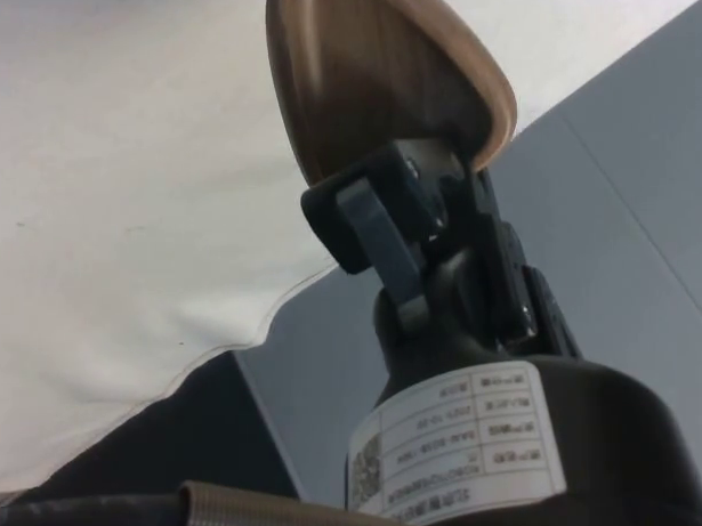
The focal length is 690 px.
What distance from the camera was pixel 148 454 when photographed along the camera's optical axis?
3.298 ft

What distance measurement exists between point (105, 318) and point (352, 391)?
1.945 feet

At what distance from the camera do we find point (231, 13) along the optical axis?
309 millimetres

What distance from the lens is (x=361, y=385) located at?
1064 mm

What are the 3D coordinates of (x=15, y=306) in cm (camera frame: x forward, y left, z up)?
(44.8, 21.5, -2.8)

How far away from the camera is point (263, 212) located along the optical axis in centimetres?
50.1

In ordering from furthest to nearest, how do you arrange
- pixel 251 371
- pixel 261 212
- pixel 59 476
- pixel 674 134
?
pixel 251 371 → pixel 674 134 → pixel 59 476 → pixel 261 212

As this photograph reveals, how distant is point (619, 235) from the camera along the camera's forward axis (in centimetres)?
106.0

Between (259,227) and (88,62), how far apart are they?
0.238m

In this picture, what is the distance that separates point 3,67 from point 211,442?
33.60 inches

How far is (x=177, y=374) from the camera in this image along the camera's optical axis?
29.66 inches

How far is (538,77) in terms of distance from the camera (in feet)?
1.725

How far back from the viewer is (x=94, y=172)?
363 millimetres

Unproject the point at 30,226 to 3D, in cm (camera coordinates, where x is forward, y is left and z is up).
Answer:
(37.8, 17.3, 2.0)

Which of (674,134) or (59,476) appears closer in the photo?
(59,476)

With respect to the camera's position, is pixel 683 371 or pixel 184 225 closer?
pixel 184 225

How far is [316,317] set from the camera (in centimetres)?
107.9

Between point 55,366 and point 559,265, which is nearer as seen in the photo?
point 55,366

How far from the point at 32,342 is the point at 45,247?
13.5cm

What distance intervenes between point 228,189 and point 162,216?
45 mm

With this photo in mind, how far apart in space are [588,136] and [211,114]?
0.828 m

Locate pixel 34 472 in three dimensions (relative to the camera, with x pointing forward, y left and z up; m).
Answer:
(0.829, 0.376, -0.250)

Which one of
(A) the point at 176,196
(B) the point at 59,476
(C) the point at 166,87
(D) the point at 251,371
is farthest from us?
(D) the point at 251,371
